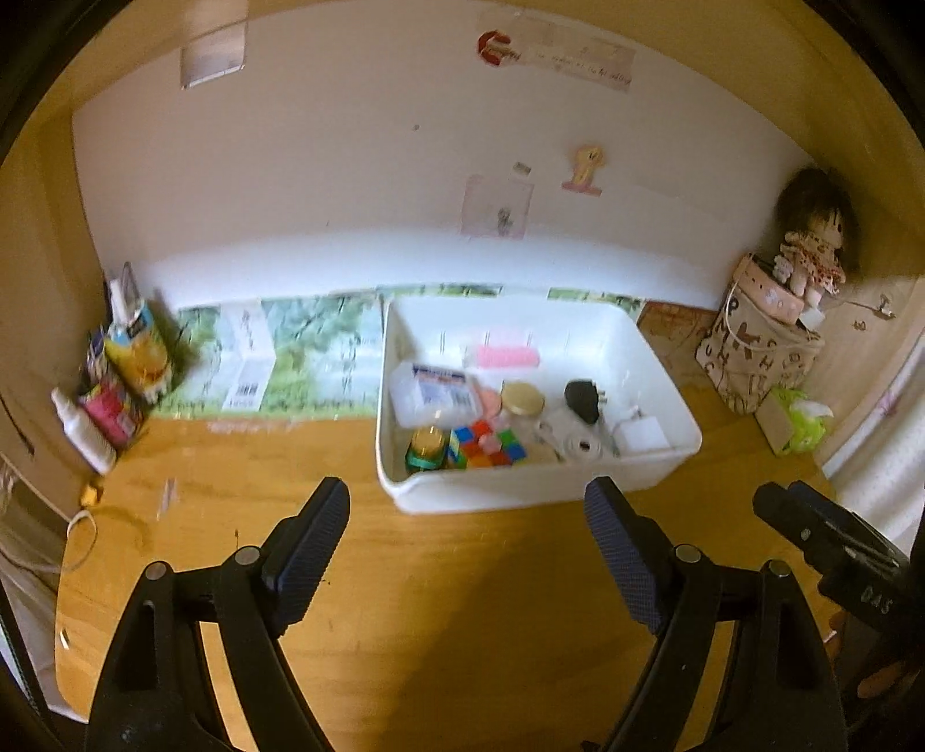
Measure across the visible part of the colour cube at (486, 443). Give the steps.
True size ≈ 6.4 cm
Edge pixels: (449, 445), (518, 442)
Size in pixels = √((518 - 449)² + (445 - 442)²) = 69 px
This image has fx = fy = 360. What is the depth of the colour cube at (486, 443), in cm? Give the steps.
Distance = focal length · true size / size in pixels = 360 · 6.4 / 69 = 33.4 cm
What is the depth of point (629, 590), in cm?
7.3
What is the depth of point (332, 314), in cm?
41.4
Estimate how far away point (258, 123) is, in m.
0.24
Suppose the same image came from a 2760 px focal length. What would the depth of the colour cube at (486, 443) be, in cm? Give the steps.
Distance = focal length · true size / size in pixels = 2760 · 6.4 / 69 = 256.0 cm
